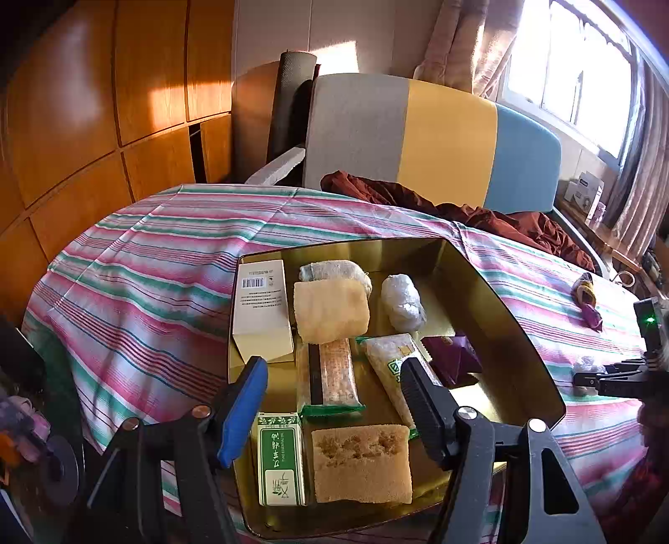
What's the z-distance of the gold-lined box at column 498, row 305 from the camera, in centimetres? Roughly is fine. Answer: 25 cm
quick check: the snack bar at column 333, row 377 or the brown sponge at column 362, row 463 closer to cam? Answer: the brown sponge
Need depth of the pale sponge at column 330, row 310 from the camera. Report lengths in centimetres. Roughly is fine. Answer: 22 cm
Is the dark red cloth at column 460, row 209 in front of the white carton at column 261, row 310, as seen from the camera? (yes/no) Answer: no
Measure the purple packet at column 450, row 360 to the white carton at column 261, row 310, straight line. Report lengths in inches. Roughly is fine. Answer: 7 in
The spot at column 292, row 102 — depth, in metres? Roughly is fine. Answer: 0.87 m
